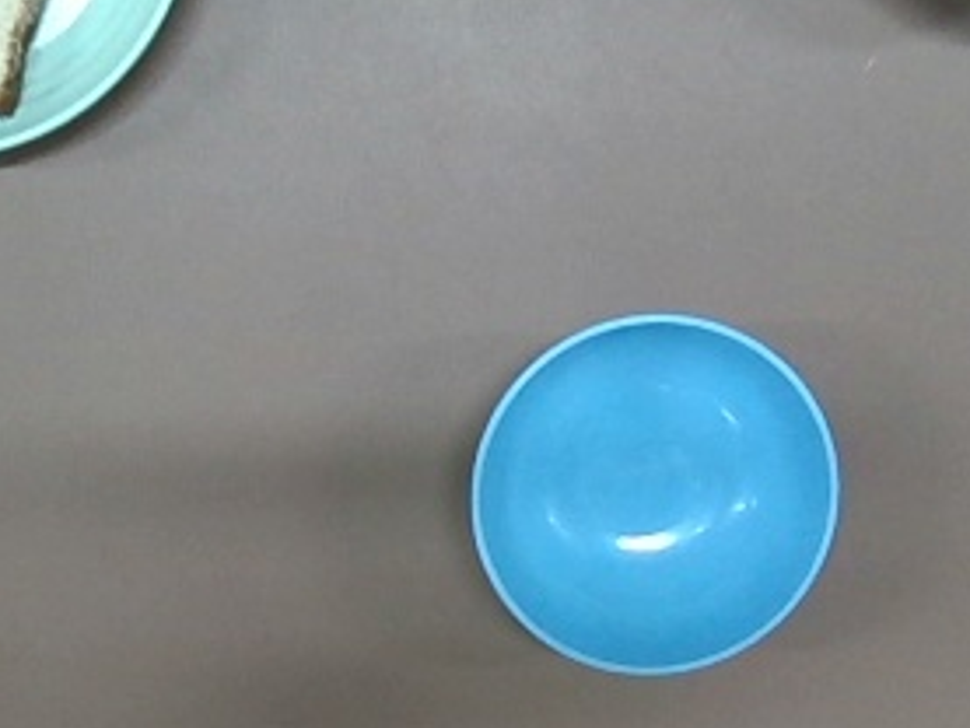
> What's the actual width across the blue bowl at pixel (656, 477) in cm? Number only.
13.4
